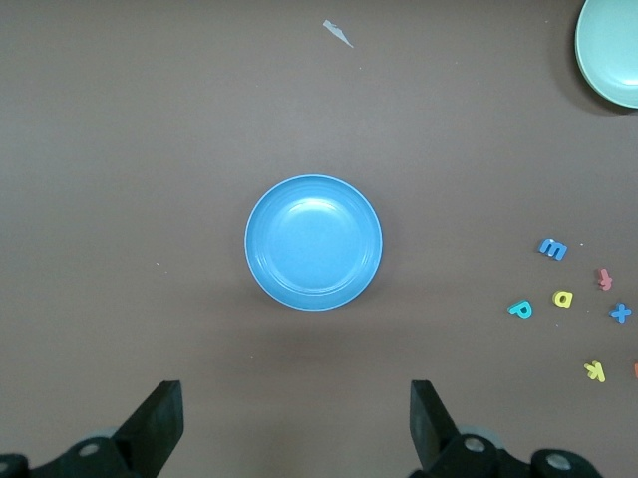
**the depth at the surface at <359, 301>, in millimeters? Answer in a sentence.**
Along the camera's viewing axis, the surface at <359, 301> is 591mm out.

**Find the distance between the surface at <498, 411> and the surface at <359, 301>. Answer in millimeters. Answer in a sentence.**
The vector from the surface at <498, 411> to the surface at <359, 301> has a length of 288mm.

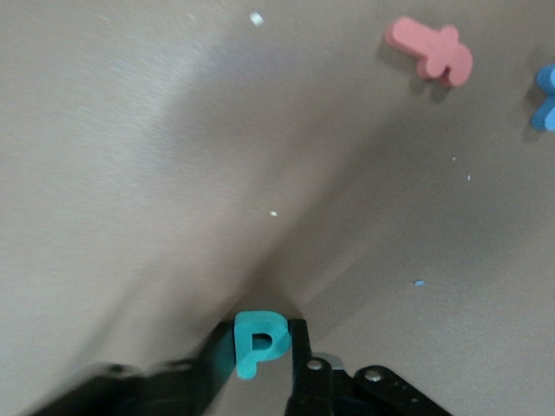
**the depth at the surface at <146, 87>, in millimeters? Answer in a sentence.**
Along the camera's viewing axis, the surface at <146, 87> is 125mm out.

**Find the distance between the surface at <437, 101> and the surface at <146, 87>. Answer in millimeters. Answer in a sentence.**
The vector from the surface at <437, 101> to the surface at <146, 87> has a length of 114mm.

